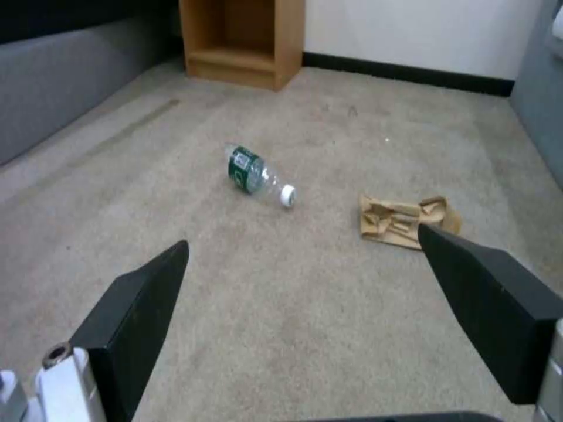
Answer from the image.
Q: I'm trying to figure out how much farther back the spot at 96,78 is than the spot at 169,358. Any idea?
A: 56 centimetres
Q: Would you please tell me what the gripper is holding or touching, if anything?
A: The gripper doesn't appear to be holding or touching anything.
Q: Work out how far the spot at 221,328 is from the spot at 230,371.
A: 5 centimetres
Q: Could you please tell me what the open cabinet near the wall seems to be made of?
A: Light brown wood
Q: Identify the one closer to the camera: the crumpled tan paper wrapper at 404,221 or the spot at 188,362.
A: The spot at 188,362
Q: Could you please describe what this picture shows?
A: A gripper's two black fingers are open above a beige-grey carpeted floor, where a clear plastic bottle with a green label and a piece of crumpled brown paper are lying, with a wooden cabinet and a white wall behind them.
